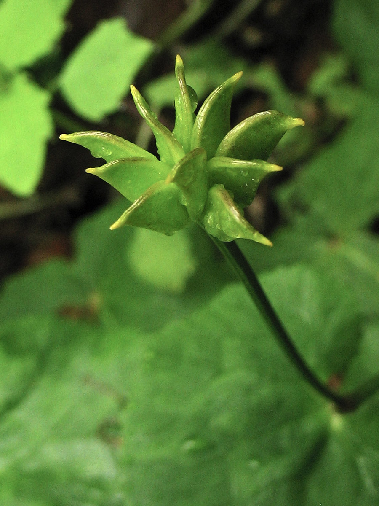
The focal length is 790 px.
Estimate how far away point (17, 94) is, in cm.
14.6
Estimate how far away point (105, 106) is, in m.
0.15
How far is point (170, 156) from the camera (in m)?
0.09
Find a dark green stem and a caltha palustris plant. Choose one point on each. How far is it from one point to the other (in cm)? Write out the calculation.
Dark green stem: pixel (276, 322), depth ~ 10.1 cm
Caltha palustris plant: pixel (201, 184), depth ~ 8.6 cm
Gap across the image ~ 1.9 cm
Depth gap = 10.1 - 8.6 = 1.5 cm
Total distance = sqrt(gap across the image**2 + depth gap**2) = sqrt(1.9**2 + 1.5**2) = 2.4 cm
